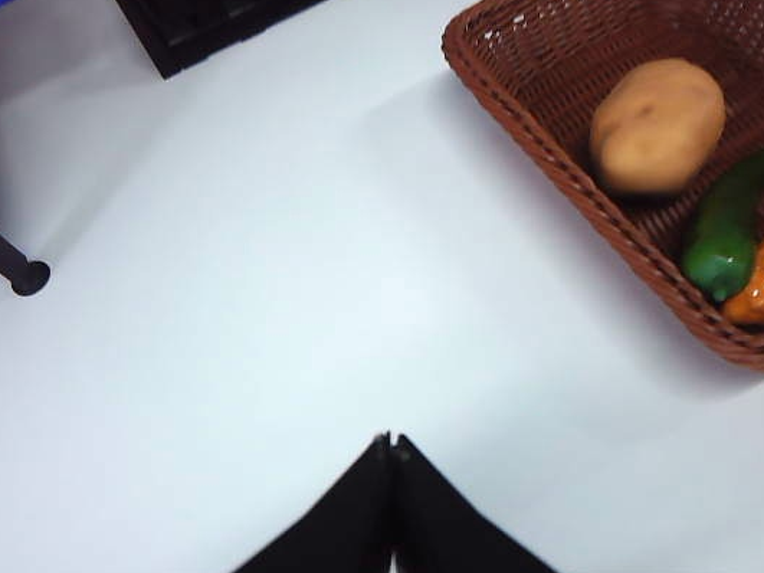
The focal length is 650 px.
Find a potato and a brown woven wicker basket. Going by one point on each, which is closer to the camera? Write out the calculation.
Potato: at (658, 125), depth ≈ 35.0 cm
Brown woven wicker basket: at (546, 46), depth ≈ 45.0 cm
Depths: 35.0 < 45.0
Closer: potato
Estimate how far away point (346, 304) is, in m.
0.42
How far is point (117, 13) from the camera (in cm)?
61.5
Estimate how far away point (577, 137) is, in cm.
43.0
